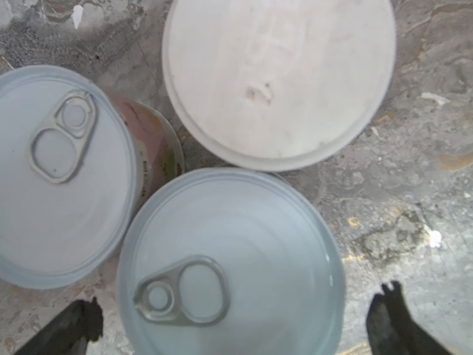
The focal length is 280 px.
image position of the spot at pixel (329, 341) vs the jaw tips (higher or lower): lower
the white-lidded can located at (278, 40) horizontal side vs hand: right
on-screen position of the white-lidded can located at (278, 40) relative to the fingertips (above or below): above
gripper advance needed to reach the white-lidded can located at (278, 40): 0.021 m
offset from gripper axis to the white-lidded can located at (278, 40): right 0.015 m; up 0.078 m
